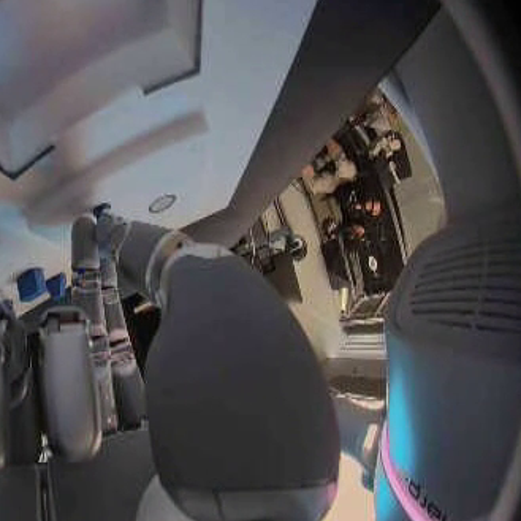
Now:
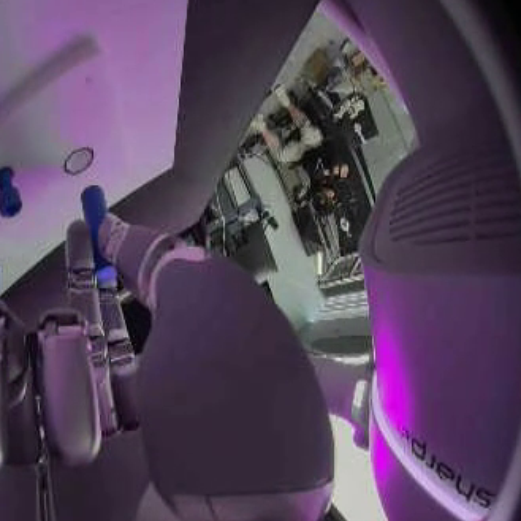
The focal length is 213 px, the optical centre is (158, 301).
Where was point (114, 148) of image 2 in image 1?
[189, 193]
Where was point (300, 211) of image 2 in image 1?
[329, 244]
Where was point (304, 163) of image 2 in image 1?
[337, 196]
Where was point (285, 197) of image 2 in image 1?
[315, 227]
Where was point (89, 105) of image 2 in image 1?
[183, 162]
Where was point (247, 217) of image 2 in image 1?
[277, 245]
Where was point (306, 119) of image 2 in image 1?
[342, 152]
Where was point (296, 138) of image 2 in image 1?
[331, 170]
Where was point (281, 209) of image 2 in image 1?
[310, 239]
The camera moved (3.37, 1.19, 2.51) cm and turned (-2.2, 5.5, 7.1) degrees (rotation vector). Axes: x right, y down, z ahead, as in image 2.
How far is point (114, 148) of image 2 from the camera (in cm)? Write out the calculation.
Same point in image 1: (189, 193)
Lens distortion: too large to triangulate
Depth by eye ≈ 14.5 cm
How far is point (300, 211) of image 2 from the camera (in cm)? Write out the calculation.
Same point in image 1: (329, 244)
Lens distortion: too large to triangulate
Depth by eye ≈ 249.0 cm
